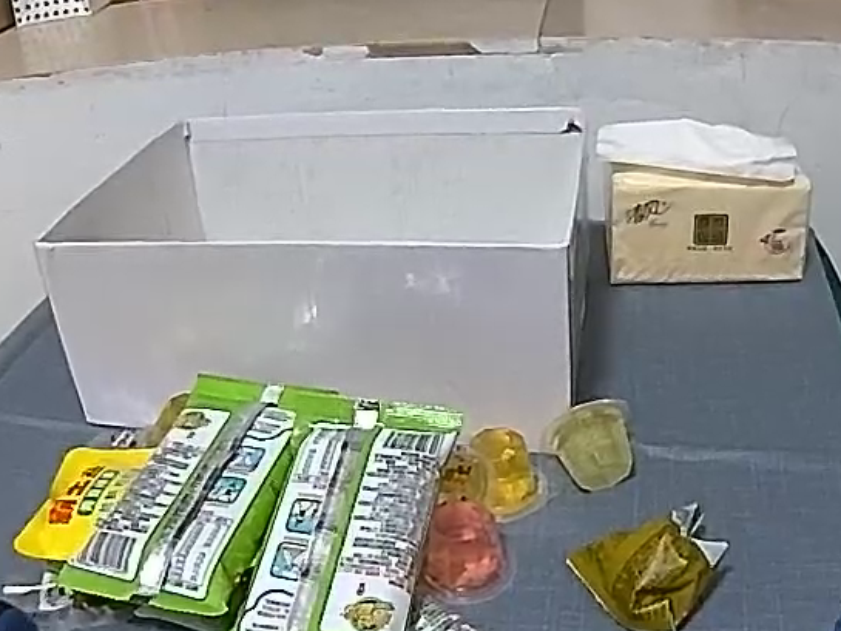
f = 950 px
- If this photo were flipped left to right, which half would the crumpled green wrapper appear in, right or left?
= left
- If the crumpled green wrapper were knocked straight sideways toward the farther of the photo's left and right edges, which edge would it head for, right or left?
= left
